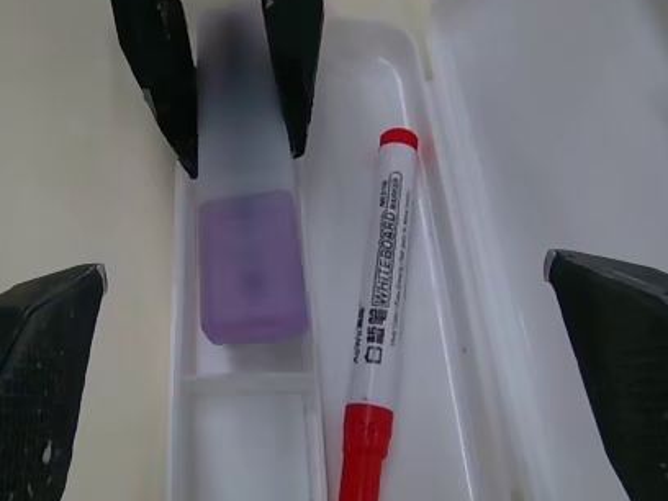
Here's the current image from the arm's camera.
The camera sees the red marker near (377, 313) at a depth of 7.5in.
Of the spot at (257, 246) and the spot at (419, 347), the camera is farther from the spot at (419, 347).
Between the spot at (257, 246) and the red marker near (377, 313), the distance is 2.0in.
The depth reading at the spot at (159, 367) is 7.3in.
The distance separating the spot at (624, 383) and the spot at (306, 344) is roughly 4.4in.
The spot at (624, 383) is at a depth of 3.4in.
